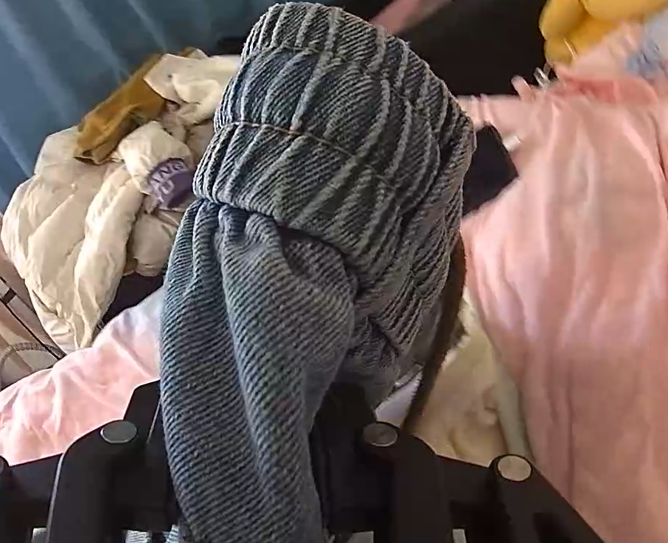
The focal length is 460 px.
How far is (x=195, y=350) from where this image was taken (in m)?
0.077

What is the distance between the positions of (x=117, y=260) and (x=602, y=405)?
87.2cm

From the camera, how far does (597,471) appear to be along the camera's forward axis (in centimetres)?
20.1

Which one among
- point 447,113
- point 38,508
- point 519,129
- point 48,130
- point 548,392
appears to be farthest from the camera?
point 48,130

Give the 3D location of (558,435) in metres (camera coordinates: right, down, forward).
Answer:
(0.134, 0.096, 0.230)

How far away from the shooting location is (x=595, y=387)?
22.5cm

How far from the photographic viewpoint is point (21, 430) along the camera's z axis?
1.332 feet

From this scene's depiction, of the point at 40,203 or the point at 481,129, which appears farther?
the point at 40,203

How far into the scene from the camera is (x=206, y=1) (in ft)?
3.672

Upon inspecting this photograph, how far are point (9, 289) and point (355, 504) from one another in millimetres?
1368

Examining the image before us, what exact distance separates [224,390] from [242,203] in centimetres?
3.4

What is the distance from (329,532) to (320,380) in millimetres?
30

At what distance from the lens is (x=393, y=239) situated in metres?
0.090

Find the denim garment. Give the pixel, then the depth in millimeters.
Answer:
(308, 206), 83 millimeters

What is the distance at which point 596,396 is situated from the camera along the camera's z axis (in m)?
0.221

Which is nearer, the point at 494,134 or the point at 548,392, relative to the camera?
the point at 548,392

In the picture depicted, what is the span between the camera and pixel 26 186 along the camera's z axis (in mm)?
936

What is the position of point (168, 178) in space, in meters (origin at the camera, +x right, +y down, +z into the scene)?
(-0.312, -0.175, 0.806)
